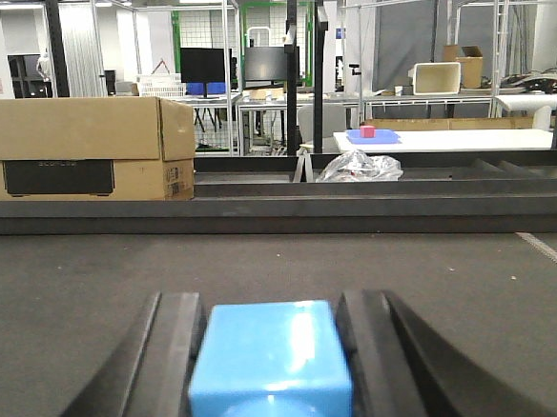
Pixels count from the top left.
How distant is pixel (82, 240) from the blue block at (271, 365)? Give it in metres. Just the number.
0.981

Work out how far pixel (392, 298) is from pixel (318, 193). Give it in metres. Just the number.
1.082

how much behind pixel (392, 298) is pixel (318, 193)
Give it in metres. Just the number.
1.078

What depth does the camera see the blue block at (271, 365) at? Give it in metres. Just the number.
0.086

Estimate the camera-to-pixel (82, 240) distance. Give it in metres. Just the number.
0.978

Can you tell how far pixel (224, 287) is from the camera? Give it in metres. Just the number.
0.767

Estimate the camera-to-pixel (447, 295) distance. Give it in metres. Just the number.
0.726

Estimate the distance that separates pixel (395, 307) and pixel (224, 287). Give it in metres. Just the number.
0.682

